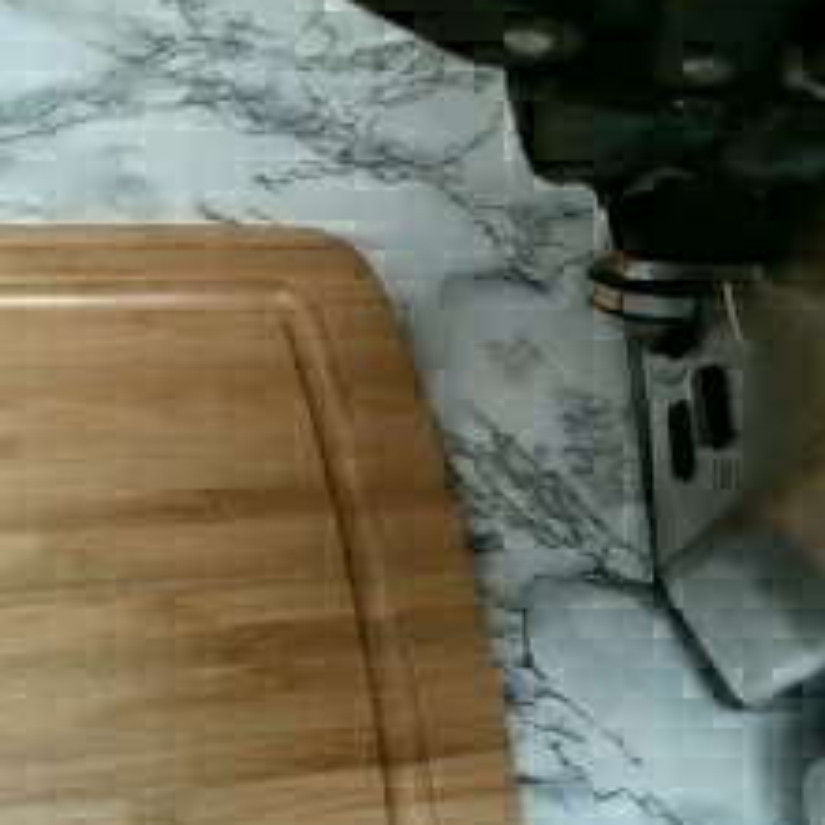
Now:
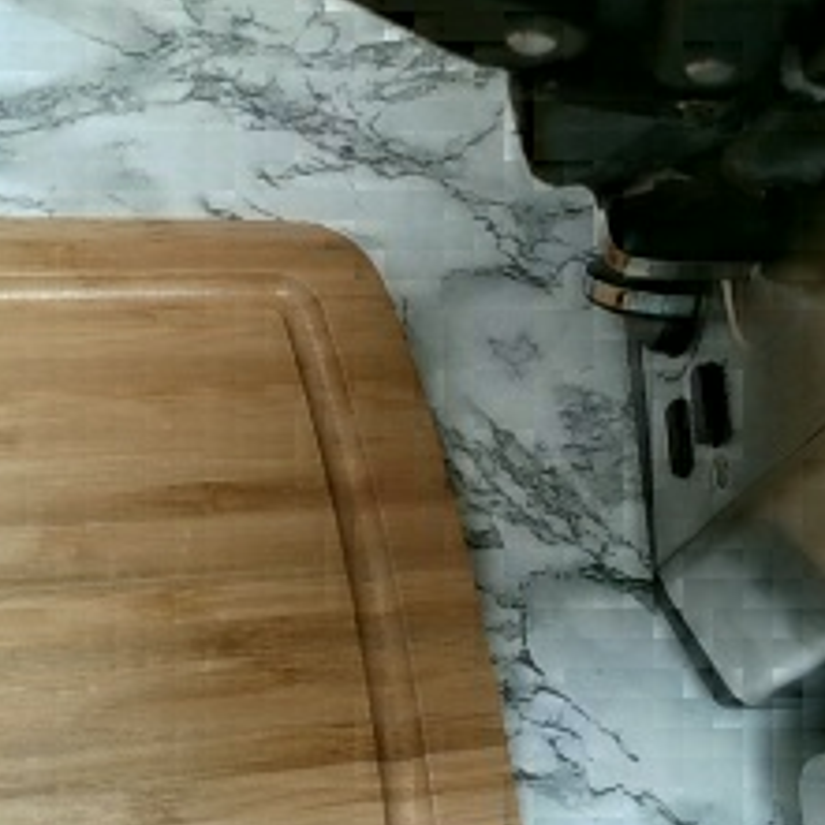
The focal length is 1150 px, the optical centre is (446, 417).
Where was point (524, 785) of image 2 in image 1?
[527, 790]
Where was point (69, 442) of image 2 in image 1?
[68, 448]
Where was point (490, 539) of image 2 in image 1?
[492, 543]
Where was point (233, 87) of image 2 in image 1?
[230, 92]
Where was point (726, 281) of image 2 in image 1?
[727, 284]
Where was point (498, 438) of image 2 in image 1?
[498, 442]
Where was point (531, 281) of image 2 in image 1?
[531, 285]
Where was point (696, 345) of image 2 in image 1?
[697, 348]
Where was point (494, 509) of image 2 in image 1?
[495, 513]
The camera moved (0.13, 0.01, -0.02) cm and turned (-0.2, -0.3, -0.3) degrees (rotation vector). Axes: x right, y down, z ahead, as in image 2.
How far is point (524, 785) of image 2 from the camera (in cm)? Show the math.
Same point in image 1: (527, 790)
Lens distortion: small
With the camera's turn undone = (527, 790) rotated by (0.2, 0.3, 0.3) degrees = (531, 786)
Parallax in x = 531 - 524 = 7 px, too small to triangulate
Estimated depth ≈ 24.5 cm
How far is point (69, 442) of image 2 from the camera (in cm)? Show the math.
Same point in image 1: (68, 448)
Lens distortion: small
With the camera's turn undone = (68, 448) rotated by (0.2, 0.3, 0.3) degrees = (75, 442)
Parallax in x = 75 - 69 = 6 px, too small to triangulate
Estimated depth ≈ 23.9 cm
